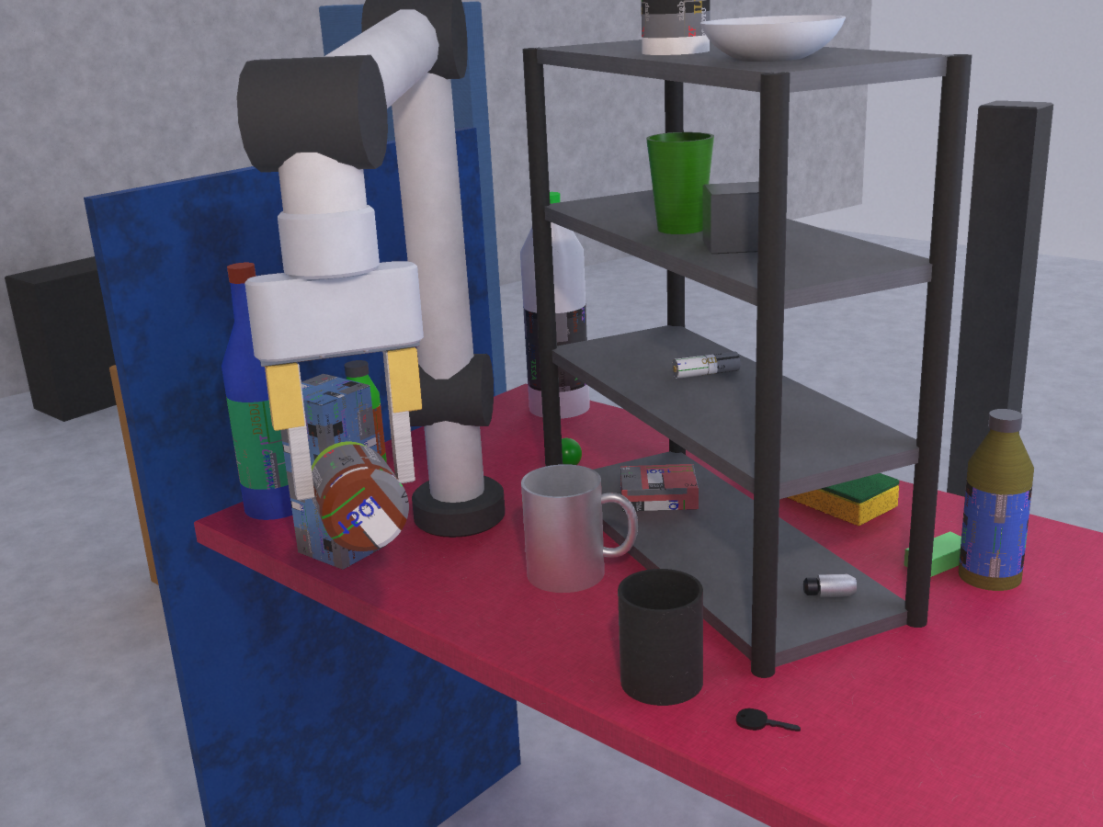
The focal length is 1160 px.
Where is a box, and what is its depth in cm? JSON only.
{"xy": [660, 487], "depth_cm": 131.9}
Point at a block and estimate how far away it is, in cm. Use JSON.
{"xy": [731, 217], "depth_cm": 103.6}
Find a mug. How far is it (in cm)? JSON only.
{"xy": [568, 527], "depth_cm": 116.6}
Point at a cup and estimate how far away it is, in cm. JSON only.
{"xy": [679, 179], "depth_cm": 110.5}
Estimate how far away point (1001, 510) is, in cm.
112.4
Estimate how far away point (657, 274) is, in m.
5.372
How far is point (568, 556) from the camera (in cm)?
117.8
